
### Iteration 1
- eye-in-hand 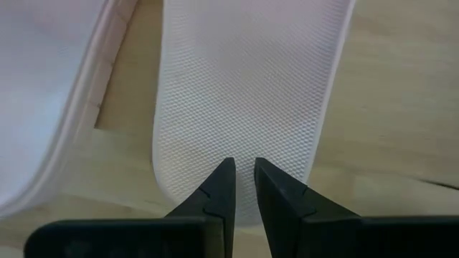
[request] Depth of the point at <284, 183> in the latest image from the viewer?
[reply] It's about 3.1 inches away.

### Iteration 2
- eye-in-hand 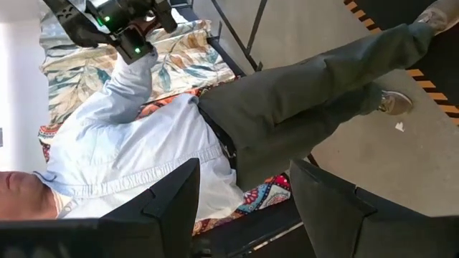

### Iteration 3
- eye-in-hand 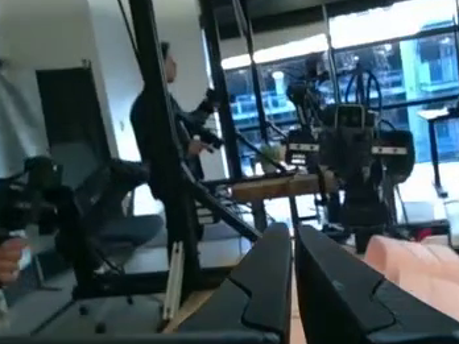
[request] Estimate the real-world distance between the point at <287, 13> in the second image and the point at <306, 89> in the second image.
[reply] roughly 44.9 inches
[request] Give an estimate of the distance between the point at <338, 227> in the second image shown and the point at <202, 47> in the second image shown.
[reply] It's about 104.8 inches.
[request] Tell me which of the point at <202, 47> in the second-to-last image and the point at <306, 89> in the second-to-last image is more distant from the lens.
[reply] The point at <202, 47> in the second-to-last image.
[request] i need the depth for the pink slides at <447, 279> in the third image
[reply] Around 12.2 inches.
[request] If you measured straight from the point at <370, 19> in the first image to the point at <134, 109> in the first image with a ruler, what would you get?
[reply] I get 11.5 inches.
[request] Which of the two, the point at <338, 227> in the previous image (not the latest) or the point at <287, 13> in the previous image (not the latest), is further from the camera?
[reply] I think the point at <287, 13> in the previous image (not the latest).
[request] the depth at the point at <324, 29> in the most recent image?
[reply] 178.3 inches from the camera.
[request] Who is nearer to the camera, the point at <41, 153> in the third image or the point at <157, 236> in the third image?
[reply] The point at <157, 236> in the third image is nearer the lens.
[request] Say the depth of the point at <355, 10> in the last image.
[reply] Roughly 174.7 inches.
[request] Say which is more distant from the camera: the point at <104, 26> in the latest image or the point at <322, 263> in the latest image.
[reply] The point at <104, 26> in the latest image sits farther back.
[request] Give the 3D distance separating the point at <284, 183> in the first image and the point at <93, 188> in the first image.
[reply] They're about 10.4 inches apart.
